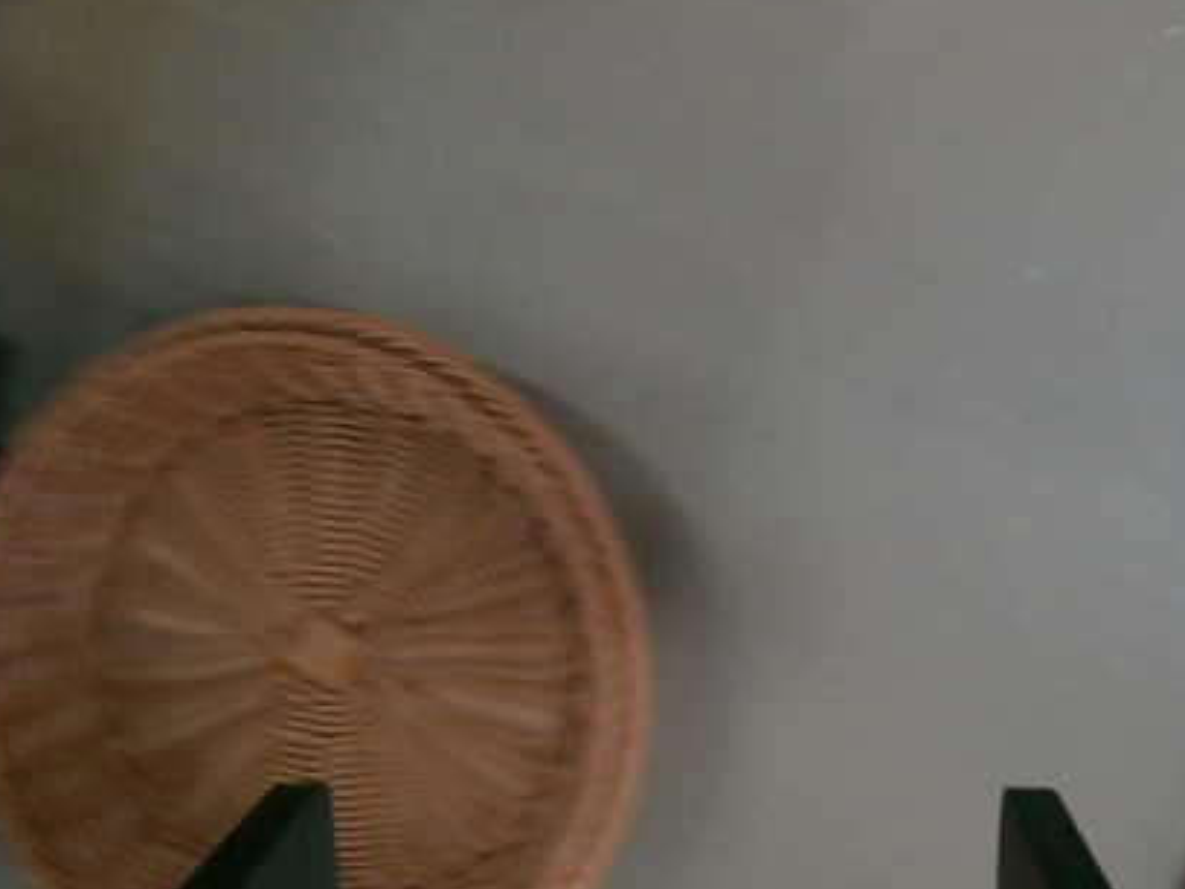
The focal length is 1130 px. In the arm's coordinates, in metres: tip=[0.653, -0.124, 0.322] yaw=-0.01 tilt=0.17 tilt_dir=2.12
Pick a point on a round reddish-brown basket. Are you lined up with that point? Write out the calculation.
Round reddish-brown basket: at (283, 547)
Going straight down, the gripper lands at: (795, 544)
Error right in the image: about -0.220 m
Error up in the image: about 0.000 m
Image right, in the arm's axes = (cos(yaw), sin(yaw)) = (cos(-0.01), sin(-0.01)) = (1.000, -0.010)
Image up, in the arm's axes = (-sin(yaw), cos(yaw)) = (0.010, 1.000)
Move = error right * image right + error up * image up = -0.220 * (1.000, -0.010) + 0.000 * (0.010, 1.000) = (-0.220, 0.002) m
Goal = tip + move = (0.653, -0.124) + (-0.220, 0.002) = (0.433, -0.122) m
Length of the move = sqrt((-0.220)^2 + 0.002^2) = 0.220 m
Lined up (within 0.02 m)? 0.220 >= 0.02, so no
